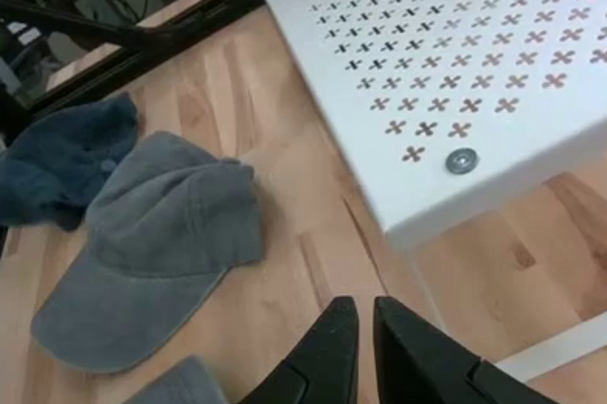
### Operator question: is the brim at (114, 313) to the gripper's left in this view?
Yes.

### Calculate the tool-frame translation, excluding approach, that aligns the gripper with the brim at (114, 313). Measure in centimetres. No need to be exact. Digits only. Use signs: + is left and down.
(17, 13)

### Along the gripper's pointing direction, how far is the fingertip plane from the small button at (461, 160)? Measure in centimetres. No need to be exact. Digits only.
5

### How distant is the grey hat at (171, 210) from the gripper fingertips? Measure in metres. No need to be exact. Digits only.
0.29

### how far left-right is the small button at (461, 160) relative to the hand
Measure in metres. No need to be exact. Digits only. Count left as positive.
-0.03

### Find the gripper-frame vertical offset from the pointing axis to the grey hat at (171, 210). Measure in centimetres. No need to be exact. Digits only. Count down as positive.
6

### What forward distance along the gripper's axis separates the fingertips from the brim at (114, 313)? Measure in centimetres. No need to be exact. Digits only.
23

